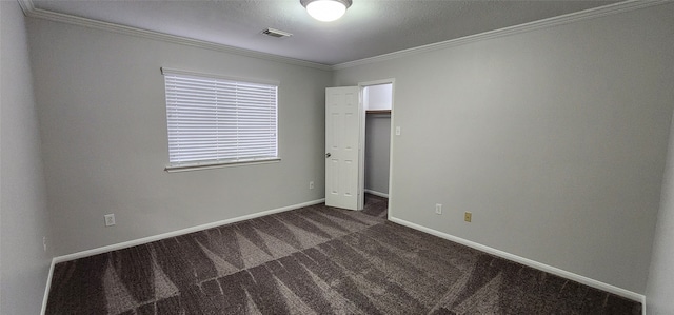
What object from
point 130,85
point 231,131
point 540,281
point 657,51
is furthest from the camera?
point 231,131

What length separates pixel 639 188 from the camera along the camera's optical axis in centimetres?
220

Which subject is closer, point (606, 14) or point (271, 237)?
point (606, 14)

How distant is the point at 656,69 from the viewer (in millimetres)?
2094

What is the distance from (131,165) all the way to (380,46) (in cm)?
312

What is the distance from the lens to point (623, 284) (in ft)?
7.57

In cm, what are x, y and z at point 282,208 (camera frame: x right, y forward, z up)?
(-84, 438, -78)

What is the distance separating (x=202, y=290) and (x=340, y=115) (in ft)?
9.77

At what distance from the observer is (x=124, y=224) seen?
3.03 metres

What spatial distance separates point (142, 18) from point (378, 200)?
4106 mm

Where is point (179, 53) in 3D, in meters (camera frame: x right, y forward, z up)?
(-1.79, 3.21, 1.18)

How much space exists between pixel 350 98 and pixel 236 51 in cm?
171

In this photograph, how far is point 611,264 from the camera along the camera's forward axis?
2354mm

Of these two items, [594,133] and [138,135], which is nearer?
[594,133]

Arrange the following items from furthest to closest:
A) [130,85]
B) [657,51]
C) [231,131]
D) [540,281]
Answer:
1. [231,131]
2. [130,85]
3. [540,281]
4. [657,51]

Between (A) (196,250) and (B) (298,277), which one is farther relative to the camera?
(A) (196,250)

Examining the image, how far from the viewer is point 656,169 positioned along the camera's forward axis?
2.13m

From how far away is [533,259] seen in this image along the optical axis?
2760mm

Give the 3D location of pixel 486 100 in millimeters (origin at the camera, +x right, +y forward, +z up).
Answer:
(1575, 2990, 601)

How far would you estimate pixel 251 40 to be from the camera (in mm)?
3240

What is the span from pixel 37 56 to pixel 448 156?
13.6ft

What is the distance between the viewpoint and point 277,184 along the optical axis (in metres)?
4.29

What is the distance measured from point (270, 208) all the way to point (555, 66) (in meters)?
3.75
